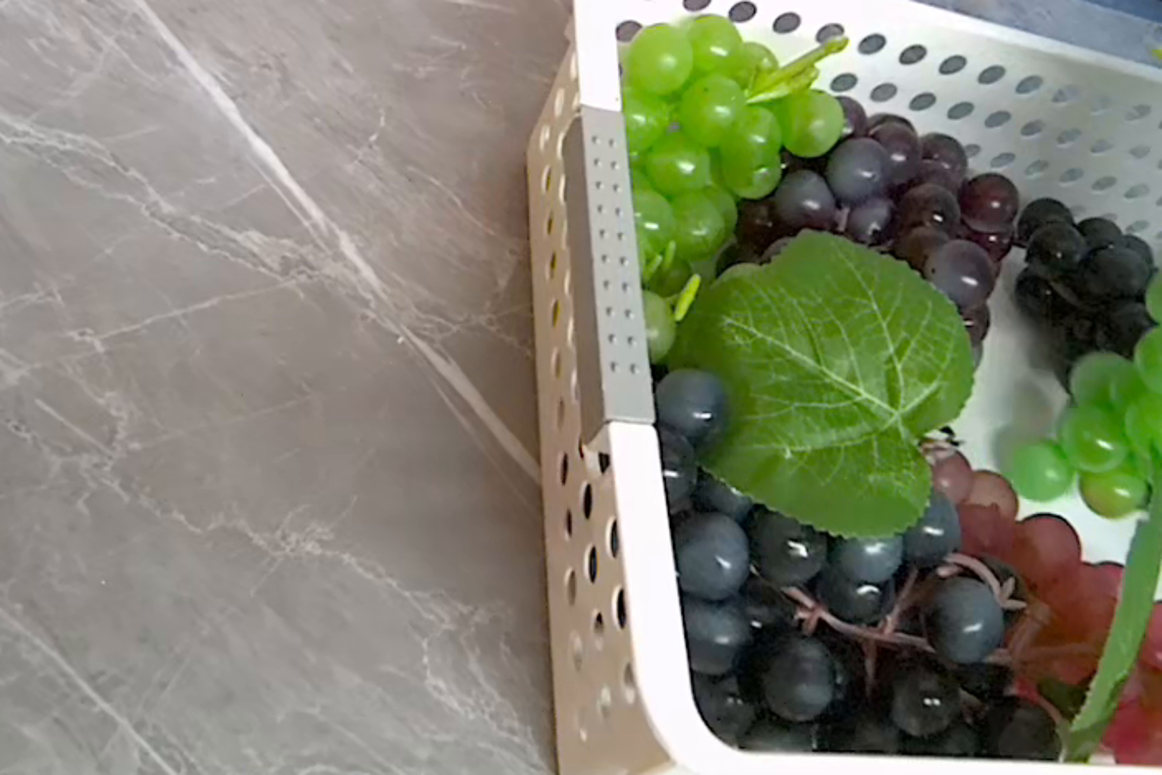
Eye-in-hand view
For a two-finger grasp, how wide is the green leaf at (833, 344)? 66 mm
